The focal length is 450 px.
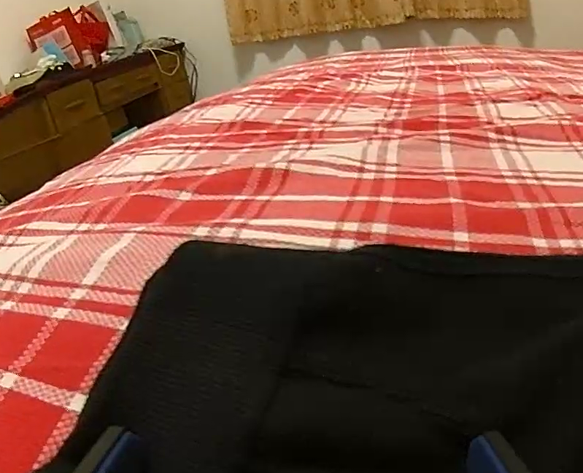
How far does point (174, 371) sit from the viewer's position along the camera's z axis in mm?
117

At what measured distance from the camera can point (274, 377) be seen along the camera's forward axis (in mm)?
113

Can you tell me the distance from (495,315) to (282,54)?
7.738 ft

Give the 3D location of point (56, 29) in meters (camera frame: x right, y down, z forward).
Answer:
(-1.155, -1.085, 1.843)

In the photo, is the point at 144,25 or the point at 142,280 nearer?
the point at 142,280

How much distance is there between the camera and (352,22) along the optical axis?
202.5 centimetres

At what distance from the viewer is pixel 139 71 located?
6.522ft

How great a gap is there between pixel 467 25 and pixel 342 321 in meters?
2.265

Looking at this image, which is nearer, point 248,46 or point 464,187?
point 464,187

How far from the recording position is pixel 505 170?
0.852 feet

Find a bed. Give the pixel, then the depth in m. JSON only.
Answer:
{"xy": [427, 167], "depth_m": 0.277}

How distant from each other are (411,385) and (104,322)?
118mm

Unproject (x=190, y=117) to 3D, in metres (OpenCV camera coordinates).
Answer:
(-0.117, -0.142, 0.503)

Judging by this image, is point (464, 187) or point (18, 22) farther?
point (18, 22)

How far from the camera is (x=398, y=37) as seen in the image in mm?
2052

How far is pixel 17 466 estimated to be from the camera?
4.15 inches

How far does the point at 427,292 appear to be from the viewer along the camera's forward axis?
0.134m

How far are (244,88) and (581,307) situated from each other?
61.4 cm
